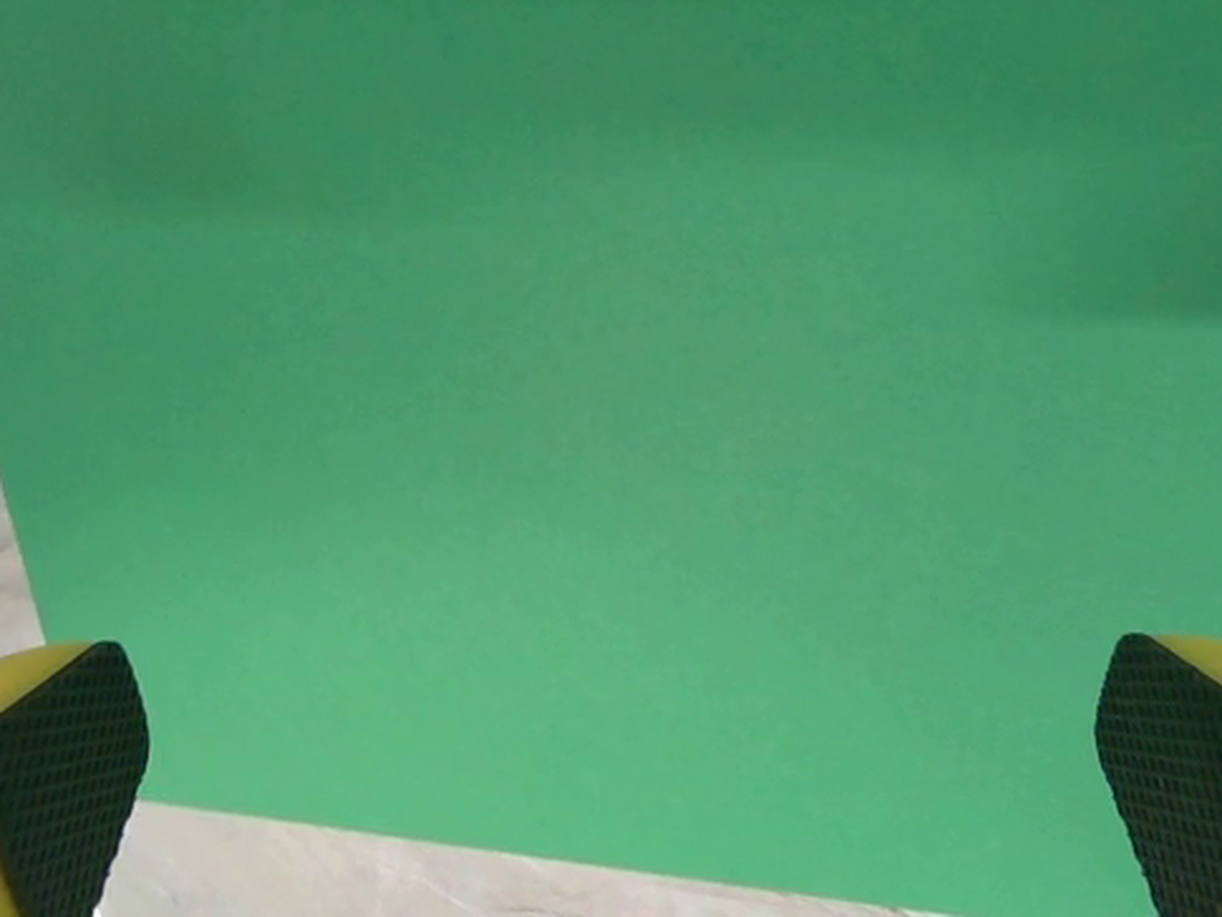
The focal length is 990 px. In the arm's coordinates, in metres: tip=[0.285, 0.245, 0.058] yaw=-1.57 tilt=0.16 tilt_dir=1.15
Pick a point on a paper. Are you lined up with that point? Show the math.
Paper: at (641, 263)
Spot straight below the gripper: (665, 439)
Offset right in the image: about -0.003 m
Offset up in the image: about 0.025 m
Image right, in the arm's axes = (cos(yaw), sin(yaw)) = (cos(-1.57), sin(-1.57)) = (0.001, -1.000)
Image up, in the arm's axes = (-sin(yaw), cos(yaw)) = (1.000, 0.001)
Move = offset right * image right + offset up * image up = -0.003 * (0.001, -1.000) + 0.025 * (1.000, 0.001) = (0.025, 0.003) m
New position = tip + move = (0.285, 0.245) + (0.025, 0.003) = (0.310, 0.248) m
Distance to move = sqrt(0.025^2 + 0.003^2) = 0.025 m
Lined up (within 0.02 m)? 0.025 >= 0.02, so no
